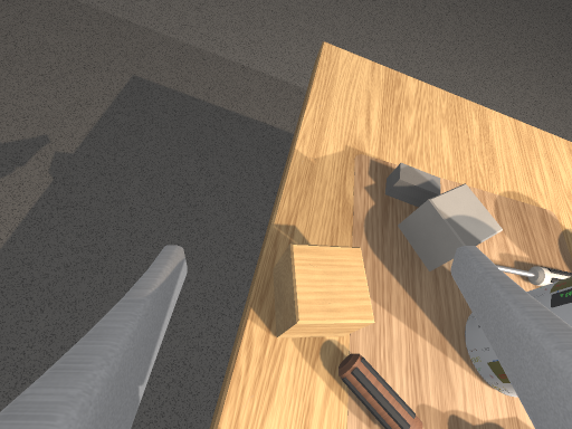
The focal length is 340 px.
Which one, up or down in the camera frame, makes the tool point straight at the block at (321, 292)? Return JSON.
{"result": "down"}
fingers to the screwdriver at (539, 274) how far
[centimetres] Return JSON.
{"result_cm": 27.5}
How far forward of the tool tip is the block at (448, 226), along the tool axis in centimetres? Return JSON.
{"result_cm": 11.6}
